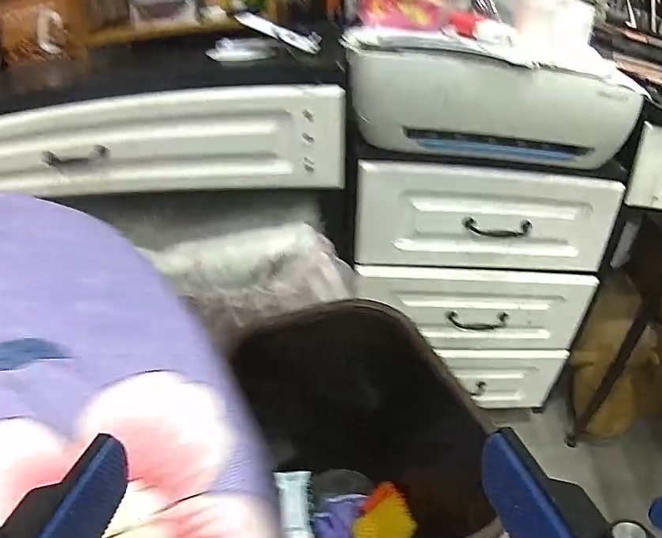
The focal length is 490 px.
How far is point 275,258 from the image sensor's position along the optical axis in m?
0.73

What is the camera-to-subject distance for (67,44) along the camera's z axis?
79.6cm

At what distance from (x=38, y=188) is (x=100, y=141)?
6.14 inches

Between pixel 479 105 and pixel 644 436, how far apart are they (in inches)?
36.35

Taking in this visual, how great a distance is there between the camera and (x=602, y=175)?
2.207 feet

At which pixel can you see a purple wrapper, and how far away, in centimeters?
[336, 518], 56.5 centimeters

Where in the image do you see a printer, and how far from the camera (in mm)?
(494,102), 573 mm

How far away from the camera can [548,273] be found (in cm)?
77.2

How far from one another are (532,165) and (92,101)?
0.65 meters

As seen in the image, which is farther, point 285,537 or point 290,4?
point 290,4

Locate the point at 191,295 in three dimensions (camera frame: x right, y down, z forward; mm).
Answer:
(-222, 41, 754)

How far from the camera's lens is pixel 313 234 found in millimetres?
745

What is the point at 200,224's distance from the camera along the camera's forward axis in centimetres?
82.4

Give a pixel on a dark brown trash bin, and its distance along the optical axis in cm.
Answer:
[359,310], 52.5 cm

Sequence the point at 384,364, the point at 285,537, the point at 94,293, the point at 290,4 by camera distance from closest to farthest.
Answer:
the point at 285,537, the point at 94,293, the point at 384,364, the point at 290,4

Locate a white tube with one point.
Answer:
(295,507)

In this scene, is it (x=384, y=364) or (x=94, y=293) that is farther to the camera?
(x=384, y=364)

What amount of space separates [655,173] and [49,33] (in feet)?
3.75

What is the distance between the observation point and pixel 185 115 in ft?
2.07

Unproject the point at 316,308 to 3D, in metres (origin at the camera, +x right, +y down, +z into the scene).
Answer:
(-0.015, 0.042, 0.523)

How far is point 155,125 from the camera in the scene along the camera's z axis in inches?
25.23
